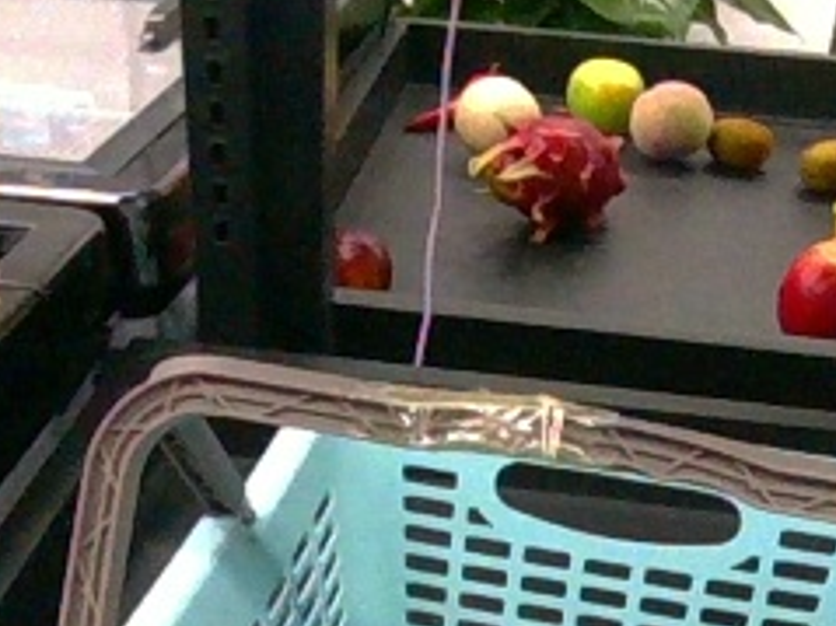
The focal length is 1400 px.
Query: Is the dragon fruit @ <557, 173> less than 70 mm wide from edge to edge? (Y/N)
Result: N
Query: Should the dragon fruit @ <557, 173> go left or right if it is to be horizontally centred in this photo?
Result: left
